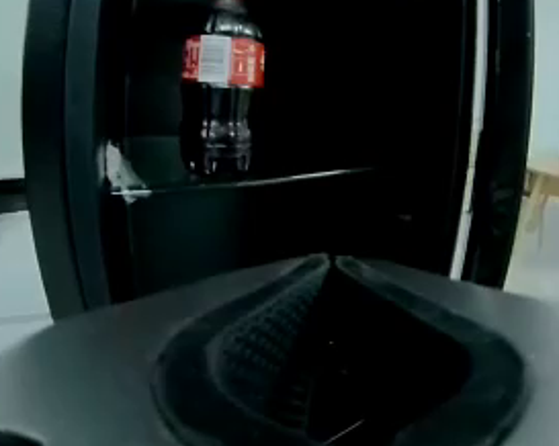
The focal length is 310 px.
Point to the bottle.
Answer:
(220, 70)

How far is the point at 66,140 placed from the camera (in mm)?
139

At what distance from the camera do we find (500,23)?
220 millimetres

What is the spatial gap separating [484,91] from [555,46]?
332.1 cm

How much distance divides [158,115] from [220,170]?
0.286 metres

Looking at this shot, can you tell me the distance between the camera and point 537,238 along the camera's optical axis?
171.8 centimetres

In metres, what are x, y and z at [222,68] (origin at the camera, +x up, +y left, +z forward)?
(0.103, 0.043, 0.196)

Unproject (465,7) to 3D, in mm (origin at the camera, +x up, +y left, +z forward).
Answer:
(215, -197, 231)

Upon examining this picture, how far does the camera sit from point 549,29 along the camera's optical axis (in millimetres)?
1916

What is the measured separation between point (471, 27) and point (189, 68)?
0.291 metres

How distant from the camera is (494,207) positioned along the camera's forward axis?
297 mm

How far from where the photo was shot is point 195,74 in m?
0.201

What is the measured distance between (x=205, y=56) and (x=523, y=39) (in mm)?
310

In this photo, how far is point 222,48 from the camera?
0.190 metres

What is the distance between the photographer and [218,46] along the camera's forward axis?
190 millimetres
